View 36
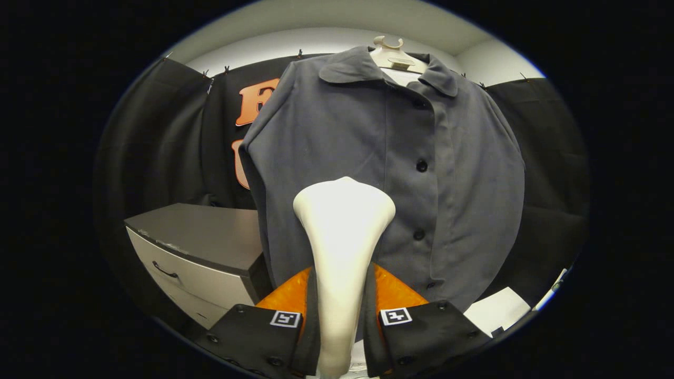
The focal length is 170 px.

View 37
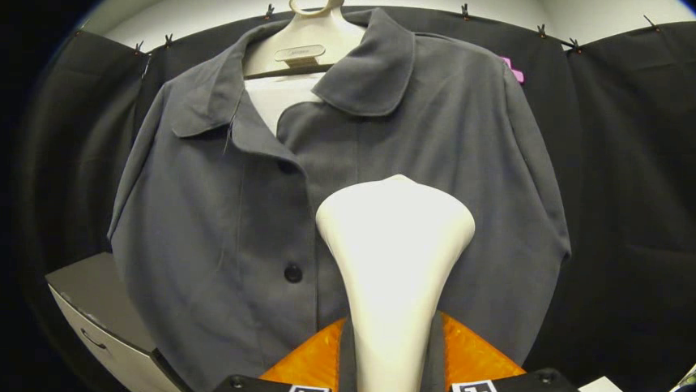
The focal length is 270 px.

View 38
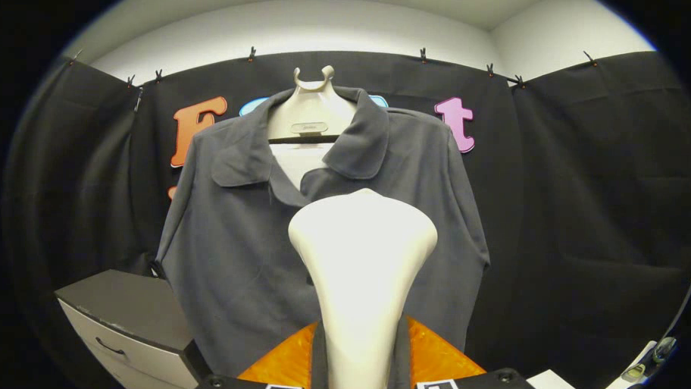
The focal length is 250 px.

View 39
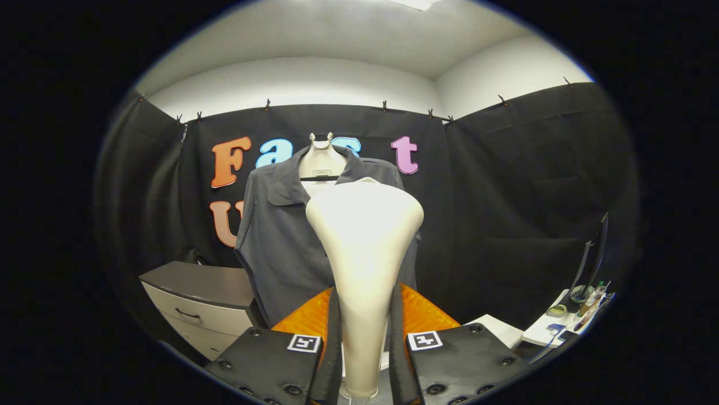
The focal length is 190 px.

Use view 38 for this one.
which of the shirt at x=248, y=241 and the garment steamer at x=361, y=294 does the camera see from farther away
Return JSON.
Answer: {"value": "shirt"}
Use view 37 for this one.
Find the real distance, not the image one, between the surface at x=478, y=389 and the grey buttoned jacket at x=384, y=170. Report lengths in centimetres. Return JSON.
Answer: {"value_cm": 17.6}
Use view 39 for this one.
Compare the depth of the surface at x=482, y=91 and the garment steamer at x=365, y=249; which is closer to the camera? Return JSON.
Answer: {"value": "garment steamer at x=365, y=249"}
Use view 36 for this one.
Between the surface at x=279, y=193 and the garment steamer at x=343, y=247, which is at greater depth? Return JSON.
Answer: {"value": "surface at x=279, y=193"}
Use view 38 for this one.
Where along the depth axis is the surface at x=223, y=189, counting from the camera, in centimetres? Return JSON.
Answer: {"value_cm": 31.0}
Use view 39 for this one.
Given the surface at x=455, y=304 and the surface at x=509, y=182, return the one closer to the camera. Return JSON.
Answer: {"value": "surface at x=509, y=182"}
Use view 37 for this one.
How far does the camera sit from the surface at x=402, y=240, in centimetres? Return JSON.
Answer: {"value_cm": 14.0}
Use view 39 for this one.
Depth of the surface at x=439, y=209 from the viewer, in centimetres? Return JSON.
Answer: {"value_cm": 118.9}
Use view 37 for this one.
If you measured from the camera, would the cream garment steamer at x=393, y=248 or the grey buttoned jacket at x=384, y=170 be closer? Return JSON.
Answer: {"value": "cream garment steamer"}
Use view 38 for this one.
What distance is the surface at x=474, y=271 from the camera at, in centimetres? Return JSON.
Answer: {"value_cm": 26.7}
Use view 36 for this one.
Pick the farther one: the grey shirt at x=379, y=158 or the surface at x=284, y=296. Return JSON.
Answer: {"value": "grey shirt at x=379, y=158"}
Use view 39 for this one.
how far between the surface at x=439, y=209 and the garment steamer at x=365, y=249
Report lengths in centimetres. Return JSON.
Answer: {"value_cm": 118.4}
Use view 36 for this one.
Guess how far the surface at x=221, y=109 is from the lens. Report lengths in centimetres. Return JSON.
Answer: {"value_cm": 78.2}
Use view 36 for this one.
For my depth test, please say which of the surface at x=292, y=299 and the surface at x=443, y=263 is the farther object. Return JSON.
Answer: {"value": "surface at x=443, y=263"}
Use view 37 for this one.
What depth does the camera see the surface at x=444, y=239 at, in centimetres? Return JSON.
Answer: {"value_cm": 14.2}
